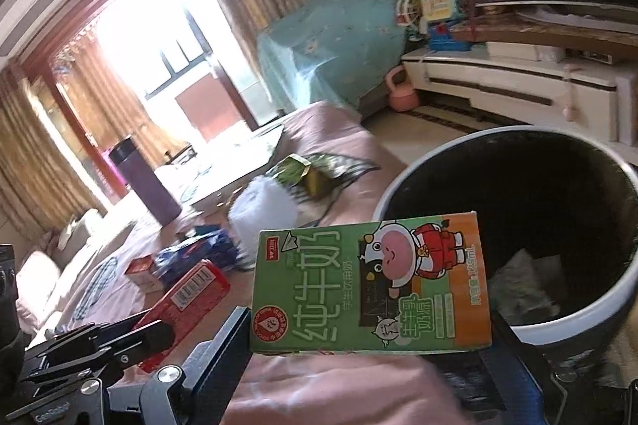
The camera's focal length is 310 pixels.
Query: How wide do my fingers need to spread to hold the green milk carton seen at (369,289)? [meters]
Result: 0.043 m
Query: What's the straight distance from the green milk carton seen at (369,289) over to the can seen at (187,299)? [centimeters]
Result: 14.0 cm
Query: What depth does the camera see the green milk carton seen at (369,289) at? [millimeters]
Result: 98 mm
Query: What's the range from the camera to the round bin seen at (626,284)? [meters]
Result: 0.113 m
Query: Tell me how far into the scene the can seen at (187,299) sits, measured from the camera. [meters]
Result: 0.173 m
